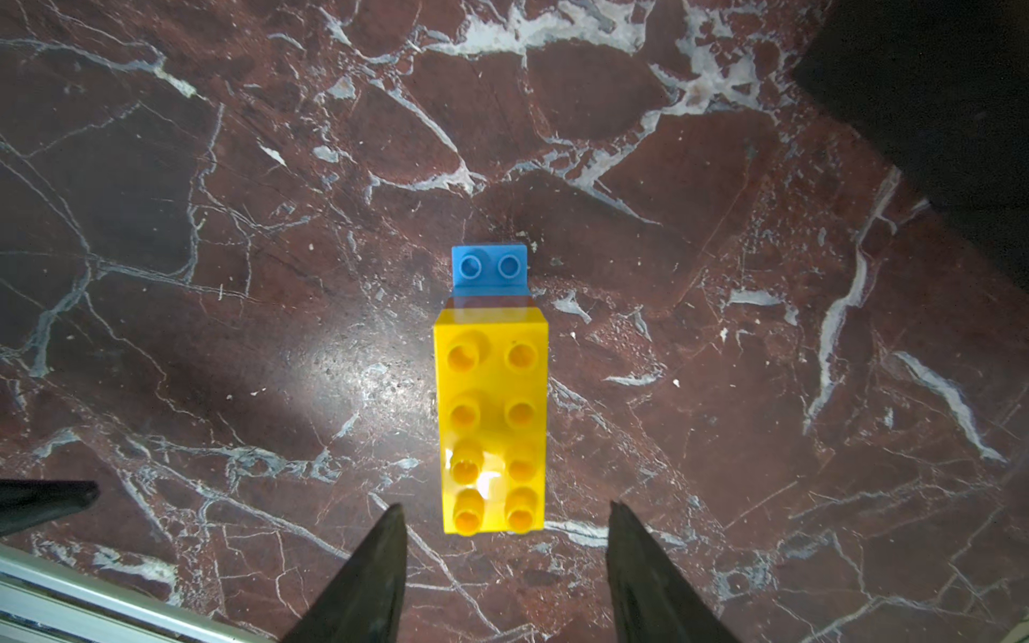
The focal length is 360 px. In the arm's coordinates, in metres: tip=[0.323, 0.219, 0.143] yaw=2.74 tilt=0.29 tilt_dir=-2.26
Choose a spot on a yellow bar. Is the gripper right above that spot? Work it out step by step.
Yellow bar: at (494, 424)
Where the gripper would land: (505, 490)
Offset right in the picture ≈ -0.003 m
Offset up in the picture ≈ 0.020 m
Picture right, in the arm's axes = (cos(yaw), sin(yaw)) = (cos(2.74), sin(2.74)) = (-0.920, 0.391)
Picture up, in the arm's axes = (-sin(yaw), cos(yaw)) = (-0.391, -0.920)
Move = offset right × picture right + offset up × picture up = -0.003 × (-0.920, 0.391) + 0.020 × (-0.391, -0.920) = (-0.005, -0.020) m
Goal = tip + move = (0.323, 0.219) + (-0.005, -0.020) = (0.318, 0.199) m
Distance to move = √((-0.005)² + (-0.020)²) = 0.021 m
Lined up (within 0.02 m)? 0.021 ≥ 0.02, so no
